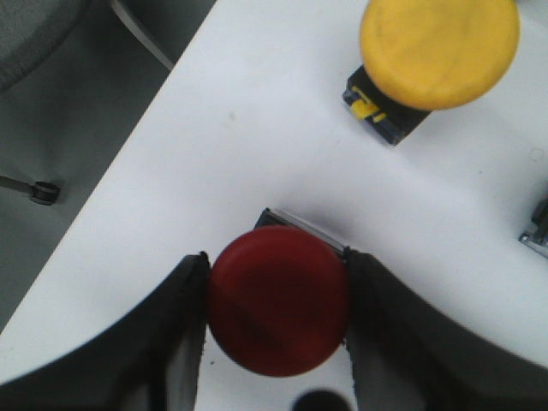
the red button @ <278, 306> - width (mm): 37
